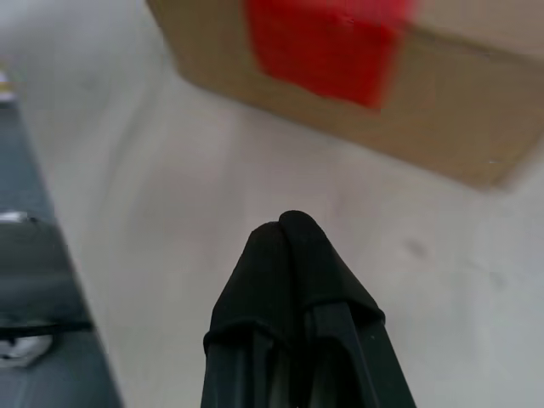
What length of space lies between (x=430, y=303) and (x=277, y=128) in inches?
3.78

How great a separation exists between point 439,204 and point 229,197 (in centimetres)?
8.5

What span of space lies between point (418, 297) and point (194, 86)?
141 millimetres

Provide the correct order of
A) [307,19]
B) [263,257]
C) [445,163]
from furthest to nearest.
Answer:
1. [445,163]
2. [307,19]
3. [263,257]

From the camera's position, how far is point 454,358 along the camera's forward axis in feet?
0.354

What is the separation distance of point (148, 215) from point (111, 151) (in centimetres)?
4.1

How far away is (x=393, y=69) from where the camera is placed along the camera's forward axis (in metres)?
0.103

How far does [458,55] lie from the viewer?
0.090m

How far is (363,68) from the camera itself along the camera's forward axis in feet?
0.349

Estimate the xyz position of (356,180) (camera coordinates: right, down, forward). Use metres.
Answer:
(0.039, -0.006, 0.140)

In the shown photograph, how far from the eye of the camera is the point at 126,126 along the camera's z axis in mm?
166

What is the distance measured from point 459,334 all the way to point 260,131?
0.370ft

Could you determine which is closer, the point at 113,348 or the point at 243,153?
the point at 113,348

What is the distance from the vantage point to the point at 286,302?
0.204ft

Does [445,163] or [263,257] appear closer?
[263,257]

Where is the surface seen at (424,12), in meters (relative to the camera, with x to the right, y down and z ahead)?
(0.045, -0.052, 0.094)

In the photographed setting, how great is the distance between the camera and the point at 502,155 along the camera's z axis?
0.366 ft

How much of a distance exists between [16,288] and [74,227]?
21.3cm

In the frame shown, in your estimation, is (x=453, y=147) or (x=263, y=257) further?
(x=453, y=147)

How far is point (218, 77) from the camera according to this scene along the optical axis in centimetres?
15.7

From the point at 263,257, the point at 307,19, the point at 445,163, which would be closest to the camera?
the point at 263,257

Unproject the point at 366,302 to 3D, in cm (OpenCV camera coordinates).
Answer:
(2.0, 2.0, 6.3)

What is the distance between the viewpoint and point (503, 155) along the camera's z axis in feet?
0.367
